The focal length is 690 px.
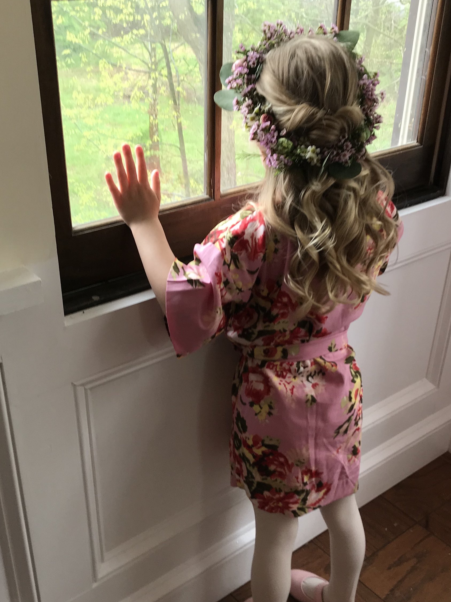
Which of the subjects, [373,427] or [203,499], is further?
[373,427]

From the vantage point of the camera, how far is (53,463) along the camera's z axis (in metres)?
1.11

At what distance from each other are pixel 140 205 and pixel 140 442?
0.44m

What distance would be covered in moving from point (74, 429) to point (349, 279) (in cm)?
50

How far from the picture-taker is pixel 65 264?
106 cm

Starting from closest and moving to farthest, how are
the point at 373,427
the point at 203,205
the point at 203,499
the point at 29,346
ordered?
the point at 29,346
the point at 203,205
the point at 203,499
the point at 373,427

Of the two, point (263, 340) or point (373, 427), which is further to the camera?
point (373, 427)

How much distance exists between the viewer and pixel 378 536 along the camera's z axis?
1.67 metres

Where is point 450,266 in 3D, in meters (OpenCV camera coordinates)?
(0.54, -0.08, 1.65)

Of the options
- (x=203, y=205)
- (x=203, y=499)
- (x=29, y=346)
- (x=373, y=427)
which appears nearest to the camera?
(x=29, y=346)

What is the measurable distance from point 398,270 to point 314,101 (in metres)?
0.67

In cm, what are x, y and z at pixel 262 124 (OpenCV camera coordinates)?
(5, -24, 96)

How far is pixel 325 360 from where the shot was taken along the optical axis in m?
1.17

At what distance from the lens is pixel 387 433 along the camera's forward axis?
175 centimetres

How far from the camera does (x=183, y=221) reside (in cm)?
116

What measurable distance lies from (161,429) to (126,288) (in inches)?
11.7

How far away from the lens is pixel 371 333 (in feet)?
5.09

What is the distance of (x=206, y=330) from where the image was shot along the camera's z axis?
103 cm

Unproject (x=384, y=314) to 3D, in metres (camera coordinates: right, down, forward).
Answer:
(0.36, 0.03, 1.56)

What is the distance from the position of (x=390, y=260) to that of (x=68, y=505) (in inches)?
32.0

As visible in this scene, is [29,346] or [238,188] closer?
[29,346]

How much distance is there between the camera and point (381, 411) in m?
1.70

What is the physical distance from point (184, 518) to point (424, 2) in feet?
3.67
